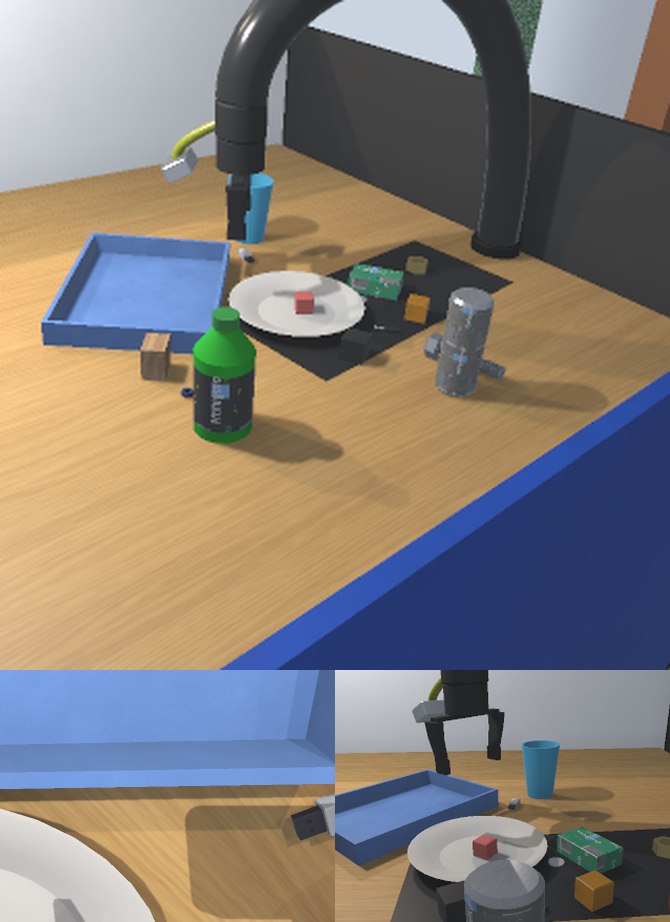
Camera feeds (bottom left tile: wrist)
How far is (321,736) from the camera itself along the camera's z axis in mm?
169

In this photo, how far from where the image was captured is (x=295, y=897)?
0.732 ft

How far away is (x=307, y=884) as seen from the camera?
0.220m

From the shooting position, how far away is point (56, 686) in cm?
16.2

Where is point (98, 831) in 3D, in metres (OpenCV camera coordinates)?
(-0.033, 0.017, 0.195)

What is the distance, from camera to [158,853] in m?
0.204

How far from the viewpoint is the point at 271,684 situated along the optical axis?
6.76 inches

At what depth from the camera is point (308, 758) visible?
16.2 cm

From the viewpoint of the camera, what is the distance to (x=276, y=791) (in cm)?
19.6

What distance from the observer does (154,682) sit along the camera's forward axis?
166mm
